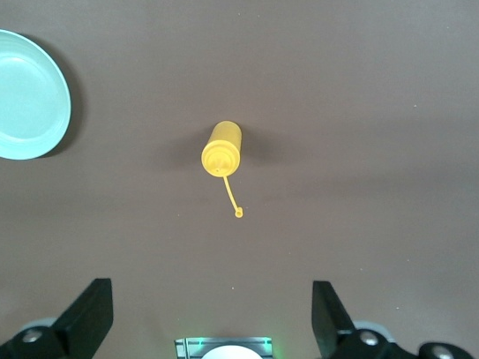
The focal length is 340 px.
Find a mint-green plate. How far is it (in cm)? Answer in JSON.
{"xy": [11, 91], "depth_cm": 53.6}
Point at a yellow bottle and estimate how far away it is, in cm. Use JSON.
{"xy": [220, 153], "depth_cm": 41.1}
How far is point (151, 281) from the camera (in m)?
0.650
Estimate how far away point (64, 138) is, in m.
0.564
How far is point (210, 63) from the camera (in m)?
0.518
